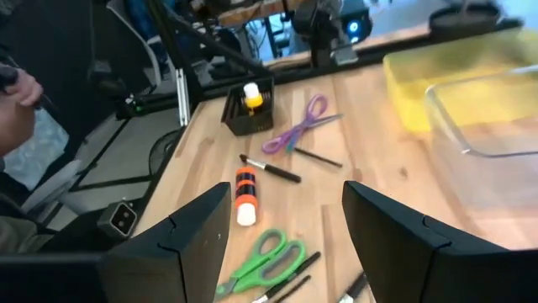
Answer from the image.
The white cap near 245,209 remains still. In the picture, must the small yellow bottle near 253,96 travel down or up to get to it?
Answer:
down
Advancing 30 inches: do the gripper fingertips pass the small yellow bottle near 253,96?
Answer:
yes
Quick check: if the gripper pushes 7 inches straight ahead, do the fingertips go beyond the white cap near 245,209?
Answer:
no
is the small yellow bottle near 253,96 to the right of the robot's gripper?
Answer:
no
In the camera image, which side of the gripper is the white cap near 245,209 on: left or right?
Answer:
left
